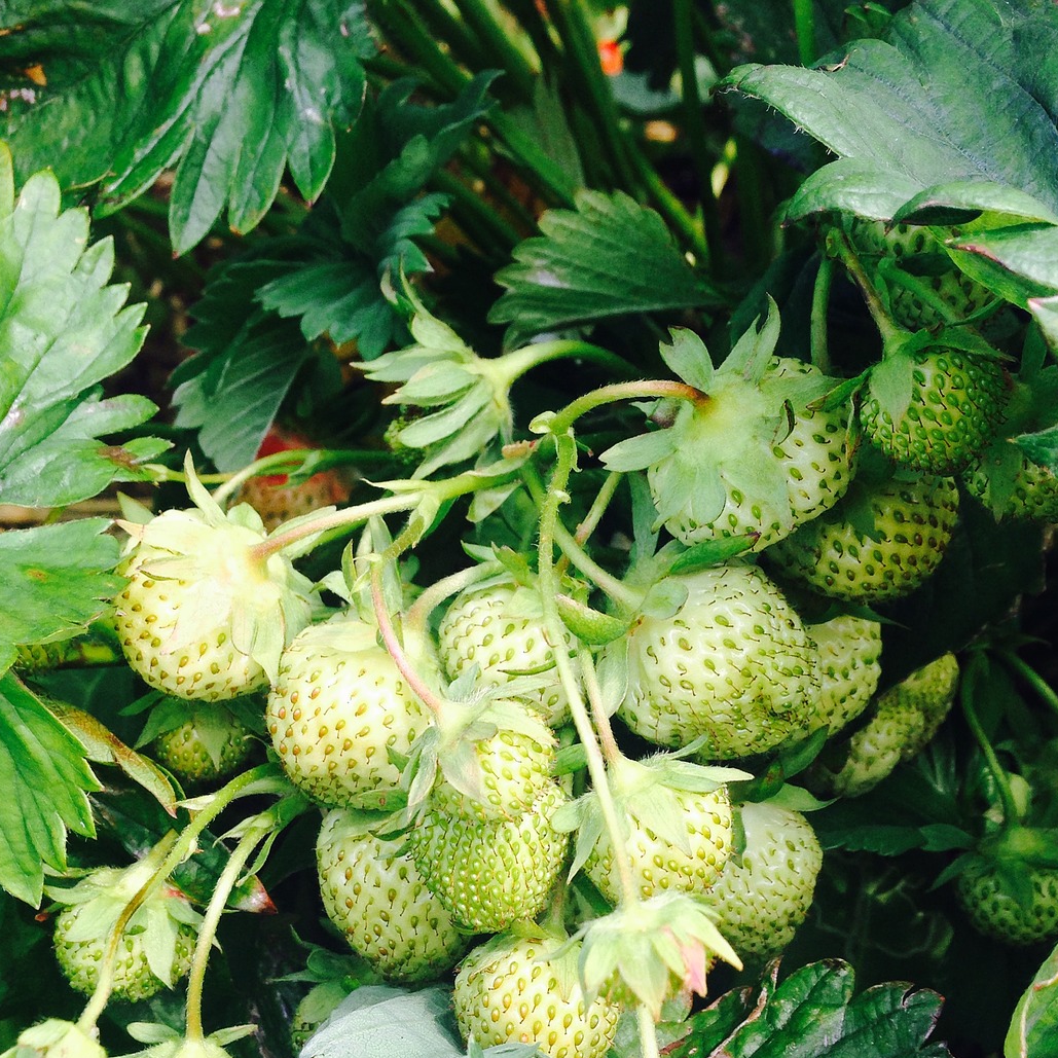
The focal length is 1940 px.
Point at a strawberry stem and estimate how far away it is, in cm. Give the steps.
Position in the image: (560, 650)
Endpoints: (557, 433), (620, 887)
Apparent size = sqrt((620 - 557)^2 + (887 - 433)^2) = 458 px
True size ≈ 5.9 cm
Distance = focal length * true size / apparent size = 1940 * 5.9 / 458 = 25.0 cm
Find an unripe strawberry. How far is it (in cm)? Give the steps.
Position in the image: (741, 442)
Endpoints: (657, 501), (836, 381)
Apparent size = sqrt((836 - 657)^2 + (501 - 381)^2) = 216 px
True size ≈ 2.9 cm
Distance = focal length * true size / apparent size = 1940 * 2.9 / 216 = 26.0 cm
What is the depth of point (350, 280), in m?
0.332
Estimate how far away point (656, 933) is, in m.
0.232
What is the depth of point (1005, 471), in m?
0.267
